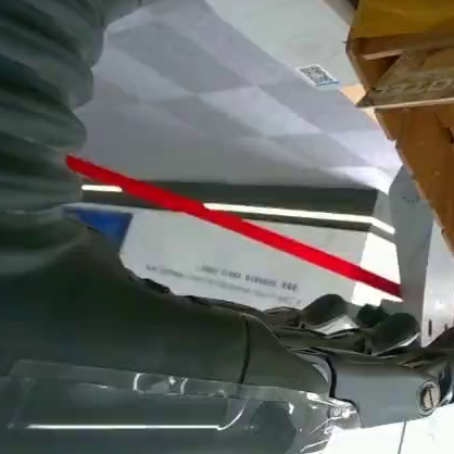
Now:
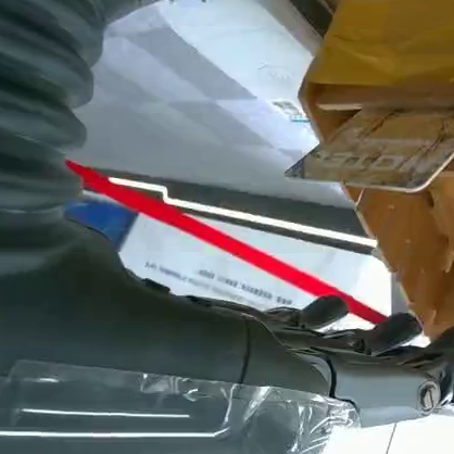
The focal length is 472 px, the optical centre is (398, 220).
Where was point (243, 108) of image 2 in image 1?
[228, 98]
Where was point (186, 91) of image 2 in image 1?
[169, 88]
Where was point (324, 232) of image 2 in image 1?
[324, 215]
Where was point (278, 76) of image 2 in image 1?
[309, 43]
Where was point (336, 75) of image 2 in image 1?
[377, 29]
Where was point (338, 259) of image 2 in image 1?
[339, 238]
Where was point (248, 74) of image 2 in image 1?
[280, 45]
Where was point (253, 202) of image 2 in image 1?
[247, 193]
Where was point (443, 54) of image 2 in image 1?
out of view
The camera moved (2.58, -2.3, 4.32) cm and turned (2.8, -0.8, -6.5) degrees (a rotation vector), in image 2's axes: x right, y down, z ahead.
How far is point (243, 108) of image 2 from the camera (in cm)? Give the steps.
Match in image 1: (228, 98)
Lens distortion: small
Corrected for the turn = (228, 98) rotated by (-2.8, 0.8, 6.5) degrees = (251, 105)
Disparity in x = 251 - 243 = 8 px, too small to triangulate
Estimated depth ≈ 246.8 cm
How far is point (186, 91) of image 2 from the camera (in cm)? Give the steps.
Match in image 1: (169, 88)
Lens distortion: small
Corrected for the turn = (169, 88) rotated by (-2.8, 0.8, 6.5) degrees = (195, 89)
Disparity in x = 195 - 186 = 9 px, too small to triangulate
Estimated depth ≈ 252.5 cm
